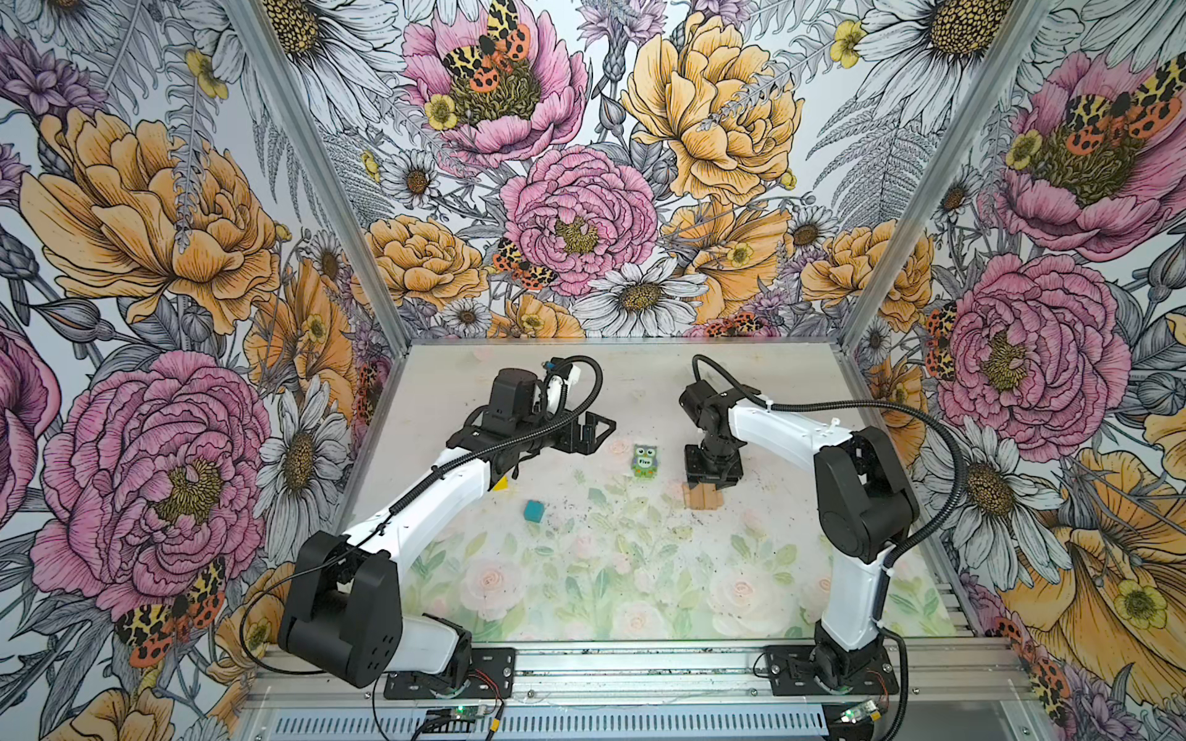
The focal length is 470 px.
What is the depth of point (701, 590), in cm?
84.1
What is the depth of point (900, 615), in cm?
82.3
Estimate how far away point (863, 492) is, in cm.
52.1
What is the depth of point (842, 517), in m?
0.53
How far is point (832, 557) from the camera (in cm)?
59.8
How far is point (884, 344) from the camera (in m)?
1.13
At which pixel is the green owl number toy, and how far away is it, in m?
(643, 459), 0.996 m
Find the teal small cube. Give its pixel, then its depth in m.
(533, 509), 0.941 m
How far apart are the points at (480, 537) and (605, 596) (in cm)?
26.3
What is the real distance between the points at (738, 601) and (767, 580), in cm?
7.0
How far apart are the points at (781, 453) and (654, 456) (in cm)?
41.1
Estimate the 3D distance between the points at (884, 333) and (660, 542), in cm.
74.5
